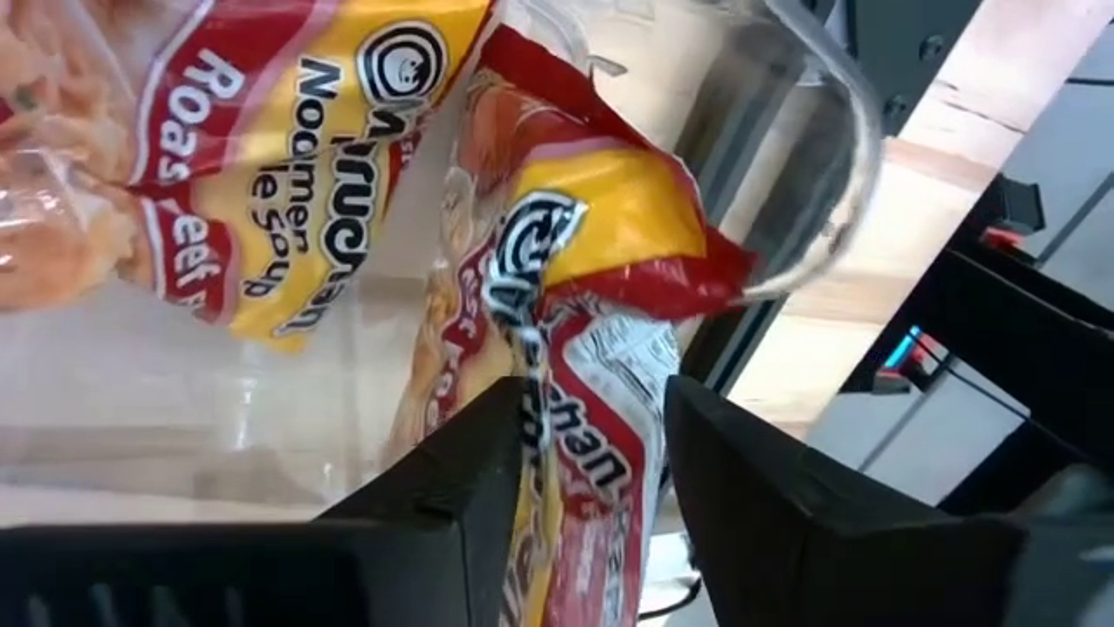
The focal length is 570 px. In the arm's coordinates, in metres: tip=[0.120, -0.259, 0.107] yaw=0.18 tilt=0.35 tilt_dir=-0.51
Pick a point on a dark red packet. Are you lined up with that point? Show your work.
Dark red packet: at (603, 298)
Where the gripper would land: (608, 405)
Offset right in the image ≈ 0.000 m
Offset up in the image ≈ 0.022 m
Image right, in the arm's axes = (cos(yaw), sin(yaw)) = (cos(0.18), sin(0.18)) = (0.984, 0.179)
Image up, in the arm's axes = (-sin(yaw), cos(yaw)) = (-0.179, 0.984)
Move = offset right × image right + offset up × image up = 0.000 × (0.984, 0.179) + 0.022 × (-0.179, 0.984) = (-0.004, 0.022) m
Goal = tip + move = (0.120, -0.259) + (-0.004, 0.022) = (0.116, -0.237) m
Length of the move = √((-0.004)² + 0.022²) = 0.022 m
Lined up (within 0.02 m)? 0.022 ≥ 0.02, so no
